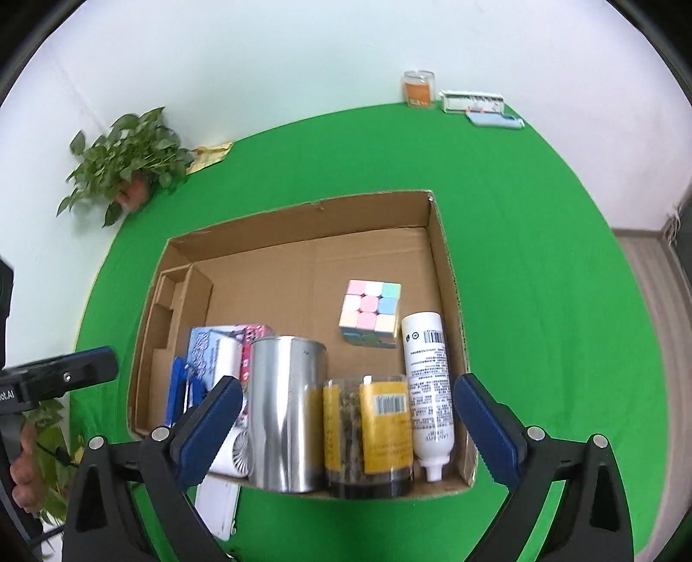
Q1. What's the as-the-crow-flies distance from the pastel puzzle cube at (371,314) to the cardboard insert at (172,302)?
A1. 33.9 cm

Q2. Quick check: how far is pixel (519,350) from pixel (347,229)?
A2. 29.9 cm

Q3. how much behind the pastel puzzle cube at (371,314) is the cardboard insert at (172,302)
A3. 10.7 cm

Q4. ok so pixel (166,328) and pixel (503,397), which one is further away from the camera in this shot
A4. Pixel (166,328)

